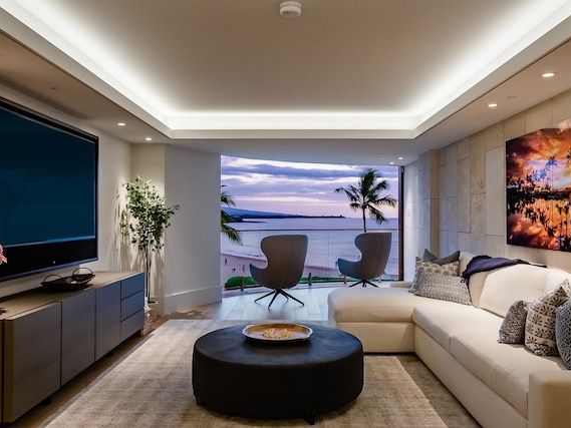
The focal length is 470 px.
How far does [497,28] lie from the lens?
3250 mm

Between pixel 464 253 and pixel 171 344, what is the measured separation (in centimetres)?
324

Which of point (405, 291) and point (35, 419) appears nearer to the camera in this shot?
point (35, 419)

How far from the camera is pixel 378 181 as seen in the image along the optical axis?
9.61m

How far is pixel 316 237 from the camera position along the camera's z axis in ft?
30.5

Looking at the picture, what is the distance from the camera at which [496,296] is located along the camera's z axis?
13.0 ft

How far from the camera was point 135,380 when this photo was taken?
379 cm

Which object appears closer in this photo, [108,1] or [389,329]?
[108,1]

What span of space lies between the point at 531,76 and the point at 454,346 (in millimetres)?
1959

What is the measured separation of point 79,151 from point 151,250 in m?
2.12

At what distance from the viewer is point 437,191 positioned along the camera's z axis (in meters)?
6.83

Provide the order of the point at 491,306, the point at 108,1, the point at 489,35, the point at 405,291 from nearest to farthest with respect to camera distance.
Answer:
the point at 108,1 < the point at 489,35 < the point at 491,306 < the point at 405,291

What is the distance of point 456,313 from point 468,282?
0.62 m

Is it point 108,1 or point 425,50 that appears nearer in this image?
point 108,1

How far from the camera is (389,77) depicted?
4.37m

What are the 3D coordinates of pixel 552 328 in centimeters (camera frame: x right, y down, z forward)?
(159, 68, 282)

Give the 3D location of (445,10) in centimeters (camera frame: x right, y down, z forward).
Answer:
(99, -126, 293)

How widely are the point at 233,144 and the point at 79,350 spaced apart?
3.49 m

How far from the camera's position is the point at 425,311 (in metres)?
4.21

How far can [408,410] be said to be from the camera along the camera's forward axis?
320 cm

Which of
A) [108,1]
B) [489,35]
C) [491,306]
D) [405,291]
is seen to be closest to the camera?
[108,1]

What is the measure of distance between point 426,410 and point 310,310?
11.4ft

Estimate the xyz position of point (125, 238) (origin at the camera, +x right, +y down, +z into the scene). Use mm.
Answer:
(-2041, 308, 6077)
